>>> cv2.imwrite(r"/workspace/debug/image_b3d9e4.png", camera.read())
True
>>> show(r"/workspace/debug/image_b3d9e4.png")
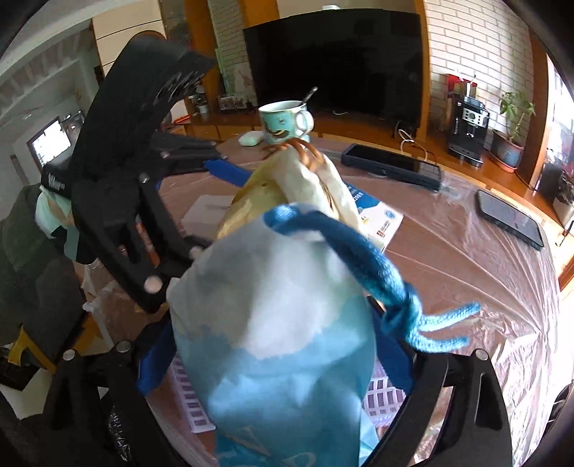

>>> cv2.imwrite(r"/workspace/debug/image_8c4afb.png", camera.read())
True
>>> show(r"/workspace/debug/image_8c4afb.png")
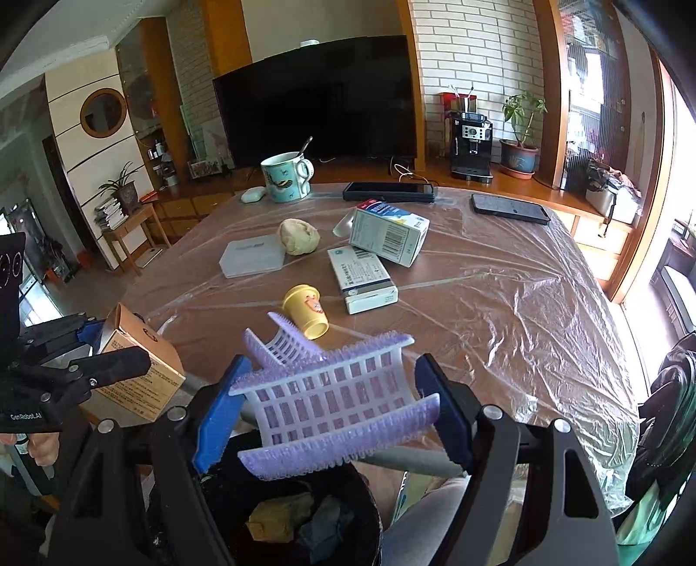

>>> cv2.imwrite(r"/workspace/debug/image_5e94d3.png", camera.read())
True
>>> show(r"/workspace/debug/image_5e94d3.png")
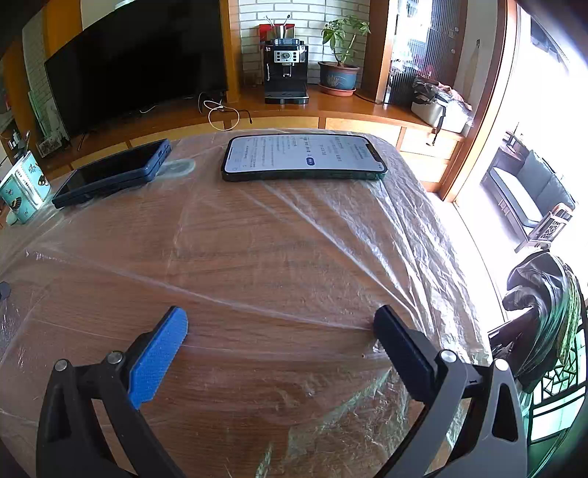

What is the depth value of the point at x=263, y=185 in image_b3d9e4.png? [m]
0.132 m
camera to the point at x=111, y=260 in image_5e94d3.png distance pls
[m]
0.134 m
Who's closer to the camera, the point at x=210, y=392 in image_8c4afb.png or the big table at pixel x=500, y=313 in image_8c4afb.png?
the point at x=210, y=392 in image_8c4afb.png
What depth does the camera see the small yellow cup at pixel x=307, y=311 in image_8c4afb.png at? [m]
0.233 m
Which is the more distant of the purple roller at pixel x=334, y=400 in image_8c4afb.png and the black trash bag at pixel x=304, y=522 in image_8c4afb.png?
the black trash bag
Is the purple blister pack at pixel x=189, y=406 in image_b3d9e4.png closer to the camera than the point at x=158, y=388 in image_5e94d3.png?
no
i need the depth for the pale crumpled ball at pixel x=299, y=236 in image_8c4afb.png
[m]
0.316 m
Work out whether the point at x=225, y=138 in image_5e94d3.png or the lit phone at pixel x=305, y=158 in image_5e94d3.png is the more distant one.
the point at x=225, y=138 in image_5e94d3.png
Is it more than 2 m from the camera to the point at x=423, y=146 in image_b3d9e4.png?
no
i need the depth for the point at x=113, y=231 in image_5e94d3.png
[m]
0.149 m
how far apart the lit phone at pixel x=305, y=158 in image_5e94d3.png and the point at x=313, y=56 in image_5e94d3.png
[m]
1.465 m
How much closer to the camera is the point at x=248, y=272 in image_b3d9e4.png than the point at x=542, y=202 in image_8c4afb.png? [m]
0.904 m
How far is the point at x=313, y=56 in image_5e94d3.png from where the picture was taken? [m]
1.059 m
